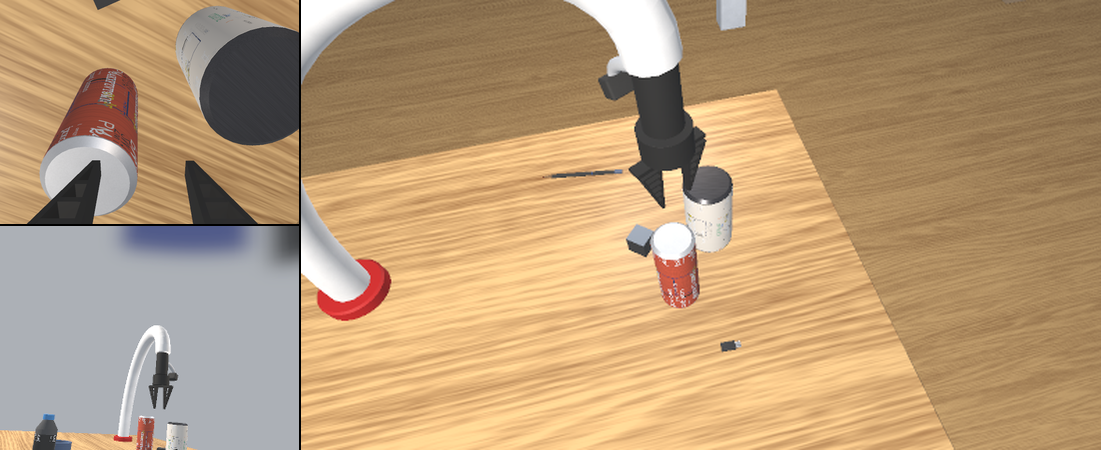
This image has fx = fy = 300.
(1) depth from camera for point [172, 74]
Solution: 27.8 centimetres
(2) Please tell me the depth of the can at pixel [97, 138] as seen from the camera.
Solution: 15.5 centimetres
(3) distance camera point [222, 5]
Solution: 25.5 centimetres
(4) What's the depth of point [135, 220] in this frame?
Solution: 34.8 centimetres
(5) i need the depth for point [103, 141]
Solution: 15.5 centimetres
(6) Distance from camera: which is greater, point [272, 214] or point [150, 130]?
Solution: point [272, 214]
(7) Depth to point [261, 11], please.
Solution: 25.8 centimetres
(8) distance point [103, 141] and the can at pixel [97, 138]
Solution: 0.3 centimetres
